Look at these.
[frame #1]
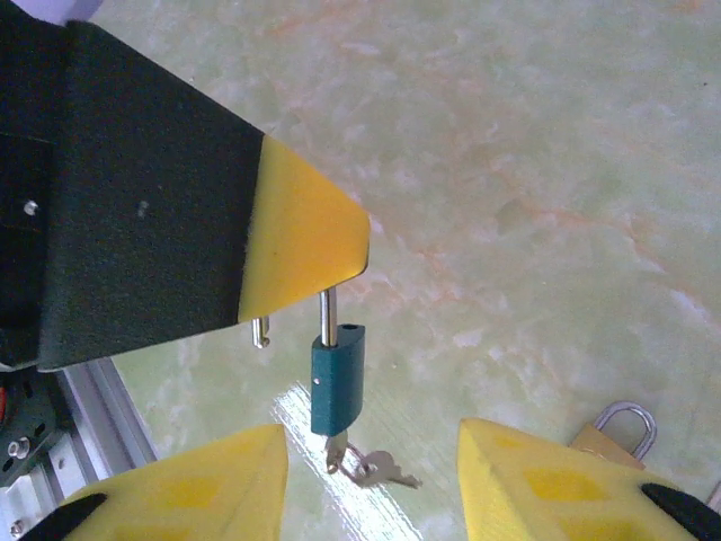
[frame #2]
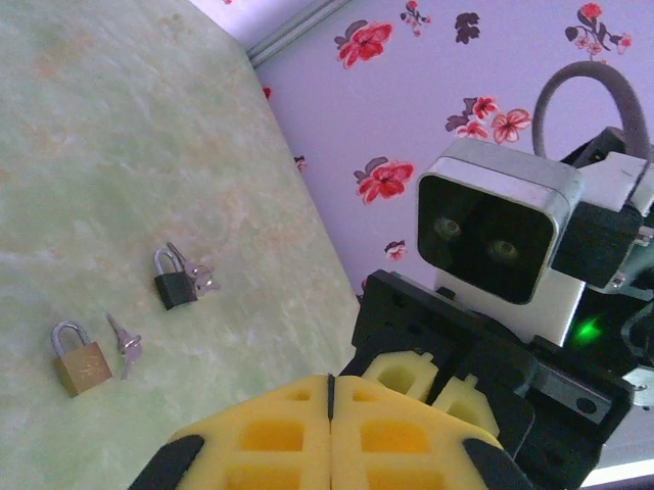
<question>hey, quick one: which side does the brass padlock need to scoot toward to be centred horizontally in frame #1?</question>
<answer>Left</answer>
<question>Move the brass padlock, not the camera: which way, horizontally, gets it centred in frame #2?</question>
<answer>Right</answer>
